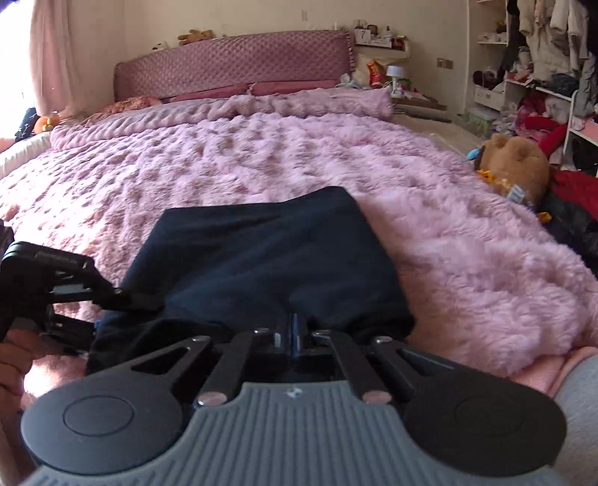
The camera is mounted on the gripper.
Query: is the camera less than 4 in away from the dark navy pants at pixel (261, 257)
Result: No
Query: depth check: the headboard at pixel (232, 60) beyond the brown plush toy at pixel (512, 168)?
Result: Yes
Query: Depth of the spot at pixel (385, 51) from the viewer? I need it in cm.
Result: 165.1 cm
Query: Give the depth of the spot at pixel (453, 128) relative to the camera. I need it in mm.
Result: 1064 mm
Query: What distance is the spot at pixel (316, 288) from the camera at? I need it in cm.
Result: 18.7 cm
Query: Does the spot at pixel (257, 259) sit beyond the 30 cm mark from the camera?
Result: No
